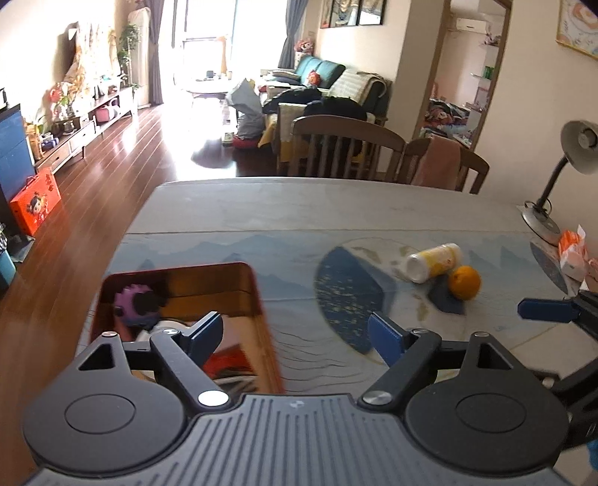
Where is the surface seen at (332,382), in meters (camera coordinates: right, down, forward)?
(0.040, 0.144, 0.278)

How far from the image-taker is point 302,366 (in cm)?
29.0

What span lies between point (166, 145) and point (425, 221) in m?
2.745

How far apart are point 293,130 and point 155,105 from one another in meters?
4.115

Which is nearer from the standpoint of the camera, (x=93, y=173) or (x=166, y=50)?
(x=93, y=173)

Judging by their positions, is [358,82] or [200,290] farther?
[358,82]

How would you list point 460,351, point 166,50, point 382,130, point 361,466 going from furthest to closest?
point 166,50 > point 382,130 > point 460,351 > point 361,466

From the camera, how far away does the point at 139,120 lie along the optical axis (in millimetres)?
3188

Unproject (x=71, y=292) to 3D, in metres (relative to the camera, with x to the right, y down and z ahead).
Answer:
(-1.170, 0.225, 1.104)

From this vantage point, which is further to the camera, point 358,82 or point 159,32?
point 159,32

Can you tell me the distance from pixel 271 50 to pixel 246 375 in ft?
16.073

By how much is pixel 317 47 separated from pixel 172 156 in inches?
117.66

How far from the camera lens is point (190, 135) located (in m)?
2.779

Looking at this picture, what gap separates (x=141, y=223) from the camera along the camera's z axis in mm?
437

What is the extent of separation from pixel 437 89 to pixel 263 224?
5.496 m

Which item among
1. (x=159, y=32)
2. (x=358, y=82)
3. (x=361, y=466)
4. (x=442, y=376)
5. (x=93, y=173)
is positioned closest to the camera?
(x=361, y=466)

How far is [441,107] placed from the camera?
115.55 inches

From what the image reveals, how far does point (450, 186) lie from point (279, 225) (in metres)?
0.937

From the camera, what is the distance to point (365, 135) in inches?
39.06

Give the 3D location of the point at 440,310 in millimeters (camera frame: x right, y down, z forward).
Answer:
(214, 90, 368)

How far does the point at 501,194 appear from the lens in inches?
39.14

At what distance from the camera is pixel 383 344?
12.4cm

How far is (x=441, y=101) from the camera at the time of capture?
3053 mm
